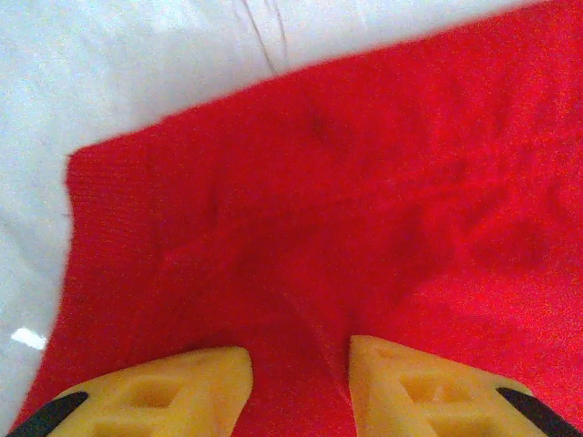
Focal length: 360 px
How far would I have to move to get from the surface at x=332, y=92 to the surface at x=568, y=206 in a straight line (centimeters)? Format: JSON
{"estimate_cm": 6.9}
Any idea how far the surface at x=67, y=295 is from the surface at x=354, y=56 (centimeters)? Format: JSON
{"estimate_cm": 7.9}
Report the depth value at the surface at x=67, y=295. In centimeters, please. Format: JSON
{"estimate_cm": 7.5}
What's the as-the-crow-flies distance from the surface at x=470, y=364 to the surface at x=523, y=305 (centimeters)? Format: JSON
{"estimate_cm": 2.2}
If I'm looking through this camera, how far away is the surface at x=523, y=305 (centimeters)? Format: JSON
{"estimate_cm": 9.6}
